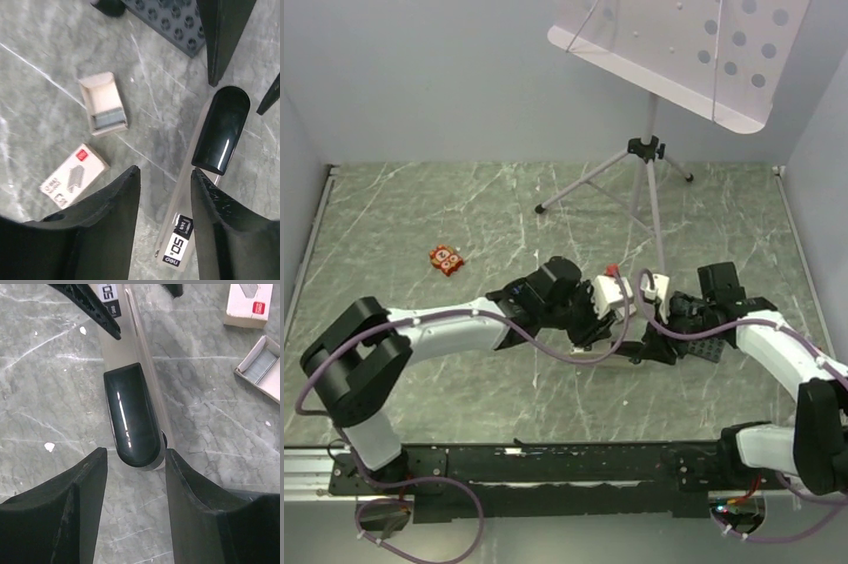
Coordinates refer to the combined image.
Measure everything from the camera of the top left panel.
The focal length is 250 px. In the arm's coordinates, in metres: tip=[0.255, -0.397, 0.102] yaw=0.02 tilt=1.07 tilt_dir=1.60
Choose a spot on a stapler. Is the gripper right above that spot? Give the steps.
Stapler: pixel (219, 129)
Going straight down, the gripper lands at: (171, 177)
Gap right in the picture ≈ 0.036 m
Gap up in the picture ≈ 0.030 m
Picture right, in the arm's axes = (cos(yaw), sin(yaw)) = (cos(0.02), sin(0.02)) = (1.000, 0.020)
Picture up, in the arm's axes = (-sin(yaw), cos(yaw)) = (-0.020, 1.000)
Move = gap right × picture right + gap up × picture up = 0.036 × (1.000, 0.020) + 0.030 × (-0.020, 1.000) = (0.035, 0.031) m
Goal = tip + move = (0.255, -0.397) + (0.035, 0.031) = (0.290, -0.366) m
Distance to move = √(0.035² + 0.031²) = 0.047 m
Lined up (within 0.02 m)? 0.047 ≥ 0.02, so no
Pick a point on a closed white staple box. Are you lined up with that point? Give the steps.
Closed white staple box: pixel (73, 175)
Going straight down, the gripper lands at: (171, 177)
Gap right in the picture ≈ -0.082 m
Gap up in the picture ≈ 0.000 m
Picture right, in the arm's axes = (cos(yaw), sin(yaw)) = (cos(0.02), sin(0.02)) = (1.000, 0.020)
Picture up, in the arm's axes = (-sin(yaw), cos(yaw)) = (-0.020, 1.000)
Move = gap right × picture right + gap up × picture up = -0.082 × (1.000, 0.020) + 0.000 × (-0.020, 1.000) = (-0.082, -0.002) m
Goal = tip + move = (0.255, -0.397) + (-0.082, -0.002) = (0.173, -0.399) m
Distance to move = √((-0.082)² + (-0.002)²) = 0.082 m
Lined up (within 0.02 m)? 0.082 ≥ 0.02, so no
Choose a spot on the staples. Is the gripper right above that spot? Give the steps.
Staples: pixel (108, 120)
Going straight down, the gripper lands at: (171, 177)
Gap right in the picture ≈ -0.059 m
Gap up in the picture ≈ 0.051 m
Picture right, in the arm's axes = (cos(yaw), sin(yaw)) = (cos(0.02), sin(0.02)) = (1.000, 0.020)
Picture up, in the arm's axes = (-sin(yaw), cos(yaw)) = (-0.020, 1.000)
Move = gap right × picture right + gap up × picture up = -0.059 × (1.000, 0.020) + 0.051 × (-0.020, 1.000) = (-0.060, 0.050) m
Goal = tip + move = (0.255, -0.397) + (-0.060, 0.050) = (0.195, -0.347) m
Distance to move = √((-0.060)² + 0.050²) = 0.078 m
Lined up (within 0.02 m)? 0.078 ≥ 0.02, so no
